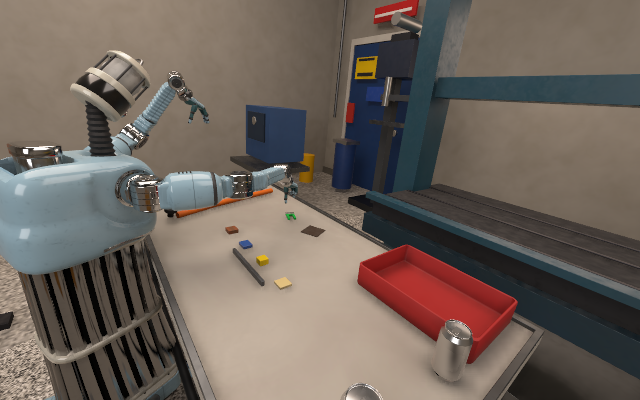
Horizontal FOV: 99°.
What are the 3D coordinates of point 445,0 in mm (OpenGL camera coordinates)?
(801, 1274, -1766)

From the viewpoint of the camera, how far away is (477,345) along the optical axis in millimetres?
666

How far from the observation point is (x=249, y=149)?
3.64 m

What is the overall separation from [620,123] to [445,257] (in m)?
2.59

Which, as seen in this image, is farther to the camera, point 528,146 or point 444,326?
point 528,146

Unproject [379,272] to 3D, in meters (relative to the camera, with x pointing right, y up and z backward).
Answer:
(0.221, -0.269, -1.028)

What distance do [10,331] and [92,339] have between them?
4.535ft

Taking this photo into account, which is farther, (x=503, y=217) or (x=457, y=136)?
(x=457, y=136)

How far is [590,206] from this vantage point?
9.359 ft

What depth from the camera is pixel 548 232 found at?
5.243 ft

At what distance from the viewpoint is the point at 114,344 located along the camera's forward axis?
3.188 feet

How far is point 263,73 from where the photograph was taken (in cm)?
471.8

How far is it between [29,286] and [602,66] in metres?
4.28

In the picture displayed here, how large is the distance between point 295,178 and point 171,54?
2.78 meters

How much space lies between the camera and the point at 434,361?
65.2 cm

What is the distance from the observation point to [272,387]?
59.3cm

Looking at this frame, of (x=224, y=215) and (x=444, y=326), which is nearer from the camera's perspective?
(x=444, y=326)

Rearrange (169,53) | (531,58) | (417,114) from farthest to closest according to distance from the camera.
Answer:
1. (169,53)
2. (531,58)
3. (417,114)

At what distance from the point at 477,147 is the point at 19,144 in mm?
4105

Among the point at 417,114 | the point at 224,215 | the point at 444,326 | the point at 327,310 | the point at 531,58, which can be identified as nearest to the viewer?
the point at 444,326

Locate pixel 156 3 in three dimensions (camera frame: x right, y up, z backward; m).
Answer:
(-2.119, 2.547, -3.586)

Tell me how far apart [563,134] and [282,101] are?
160.51 inches

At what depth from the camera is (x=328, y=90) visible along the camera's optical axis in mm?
5638
